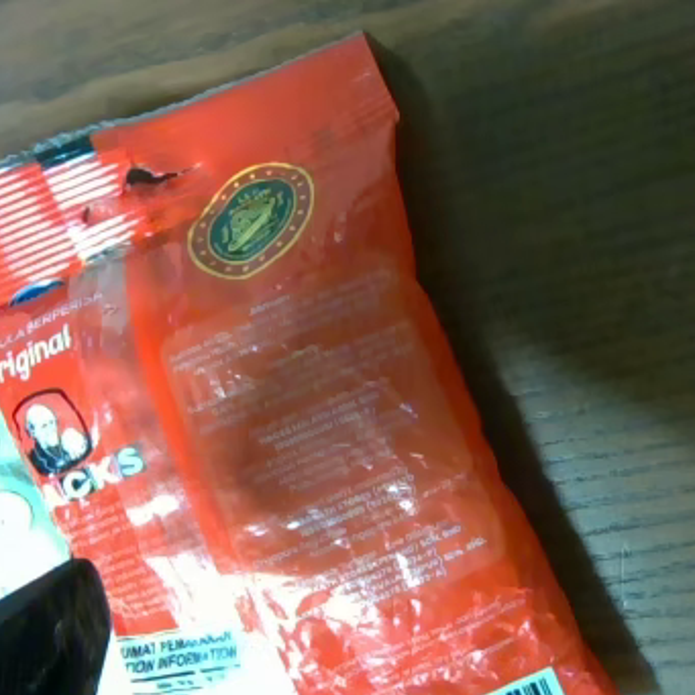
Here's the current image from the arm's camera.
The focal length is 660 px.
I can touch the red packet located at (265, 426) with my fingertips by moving 0.030 m to the left, 0.008 m up and 0.038 m forward.
